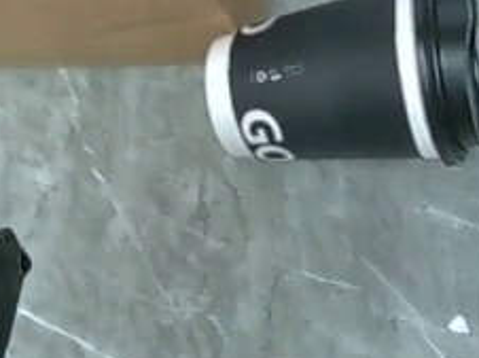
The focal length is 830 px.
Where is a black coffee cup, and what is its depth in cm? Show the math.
Pixel: (369, 75)
Opposite edges: (206, 66), (477, 66)
Size in the image = 477 − 206 = 271 px
Real size ≈ 12.4 cm
Distance = focal length × real size ÷ size in the image = 830 × 12.4 ÷ 271 = 38.0 cm
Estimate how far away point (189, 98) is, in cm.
45.4
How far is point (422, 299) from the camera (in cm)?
39.3
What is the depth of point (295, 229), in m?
0.417
